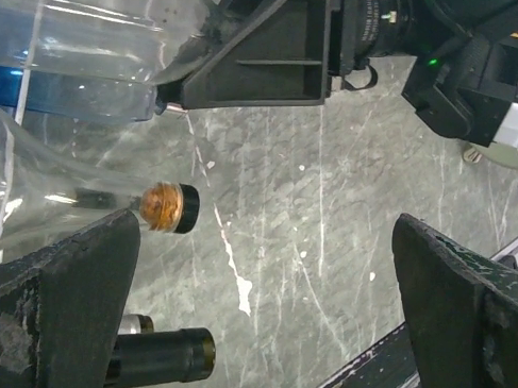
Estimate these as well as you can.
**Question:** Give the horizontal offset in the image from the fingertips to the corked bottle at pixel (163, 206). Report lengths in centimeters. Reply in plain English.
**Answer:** Probably 5.9 centimeters left.

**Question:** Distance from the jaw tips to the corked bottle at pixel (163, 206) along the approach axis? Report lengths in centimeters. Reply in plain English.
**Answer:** 5.8 centimeters or so.

